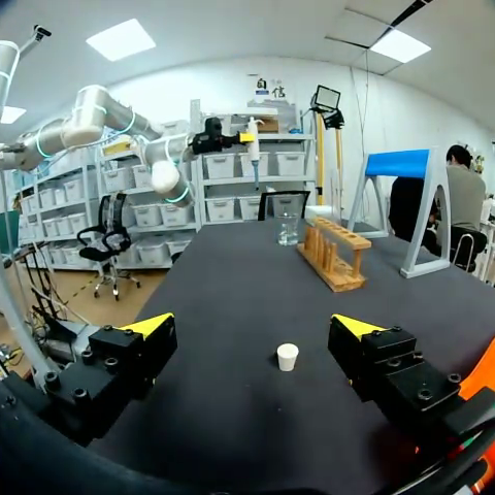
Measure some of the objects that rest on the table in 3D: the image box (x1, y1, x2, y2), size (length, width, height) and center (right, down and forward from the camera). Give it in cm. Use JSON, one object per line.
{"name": "small white cup", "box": [277, 343, 299, 371], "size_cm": [1.8, 1.7, 2.7], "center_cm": [4.1, 11.7, 20.3]}

